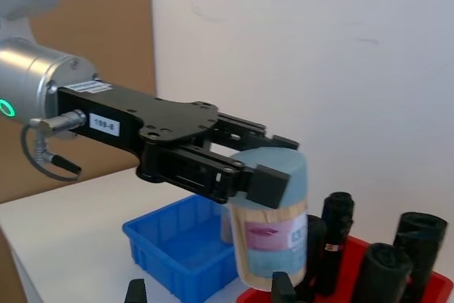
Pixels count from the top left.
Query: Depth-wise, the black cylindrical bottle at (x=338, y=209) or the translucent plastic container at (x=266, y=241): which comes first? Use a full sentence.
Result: Between the black cylindrical bottle at (x=338, y=209) and the translucent plastic container at (x=266, y=241), the one more in the foreground is the translucent plastic container.
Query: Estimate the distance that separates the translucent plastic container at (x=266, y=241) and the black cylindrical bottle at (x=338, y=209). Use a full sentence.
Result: Between the translucent plastic container at (x=266, y=241) and the black cylindrical bottle at (x=338, y=209), the distance is 0.263 m.
